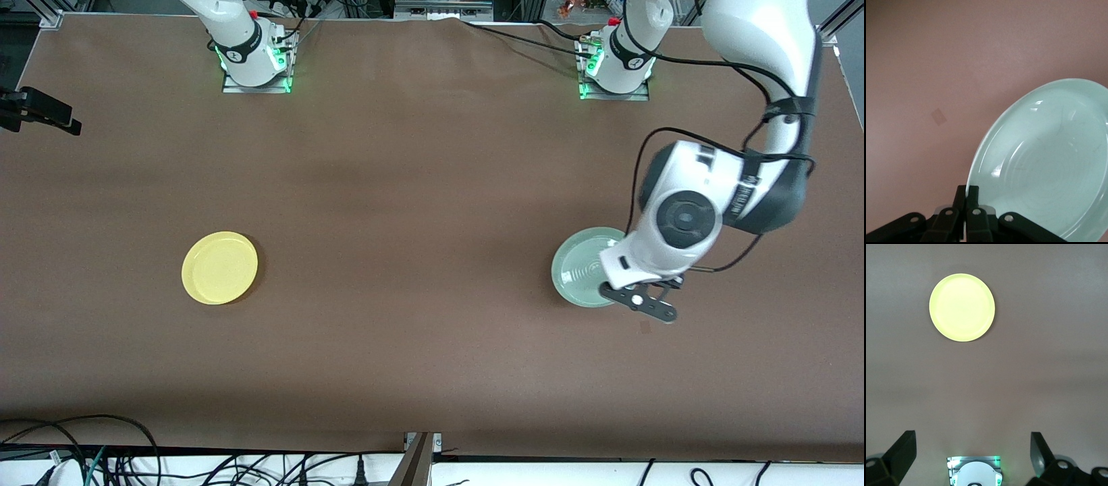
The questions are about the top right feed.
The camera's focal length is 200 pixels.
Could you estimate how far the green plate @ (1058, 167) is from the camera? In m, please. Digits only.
0.171
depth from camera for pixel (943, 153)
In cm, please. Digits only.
38.8
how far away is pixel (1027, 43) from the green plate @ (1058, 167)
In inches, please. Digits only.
8.3
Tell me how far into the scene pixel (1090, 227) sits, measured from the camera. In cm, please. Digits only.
18.7
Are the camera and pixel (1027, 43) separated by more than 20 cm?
yes
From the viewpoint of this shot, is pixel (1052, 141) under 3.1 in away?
no
